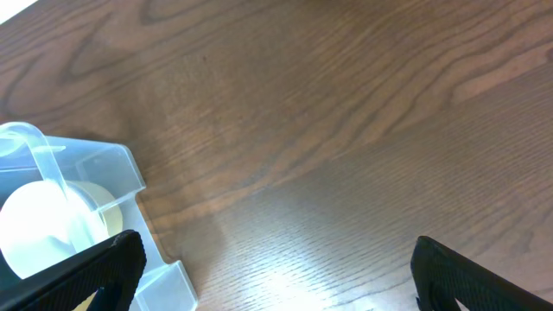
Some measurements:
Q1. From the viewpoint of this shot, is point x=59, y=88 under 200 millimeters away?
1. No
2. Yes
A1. 1

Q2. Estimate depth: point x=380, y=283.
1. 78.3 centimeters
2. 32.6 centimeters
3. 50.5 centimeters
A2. 2

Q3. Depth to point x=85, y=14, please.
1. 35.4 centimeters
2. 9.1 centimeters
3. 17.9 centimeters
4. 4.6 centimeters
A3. 1

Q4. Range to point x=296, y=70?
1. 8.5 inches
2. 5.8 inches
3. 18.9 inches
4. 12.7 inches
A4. 4

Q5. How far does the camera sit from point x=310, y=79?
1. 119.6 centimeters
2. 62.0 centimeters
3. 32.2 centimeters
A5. 3

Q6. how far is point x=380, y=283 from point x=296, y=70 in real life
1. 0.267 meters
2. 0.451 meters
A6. 1

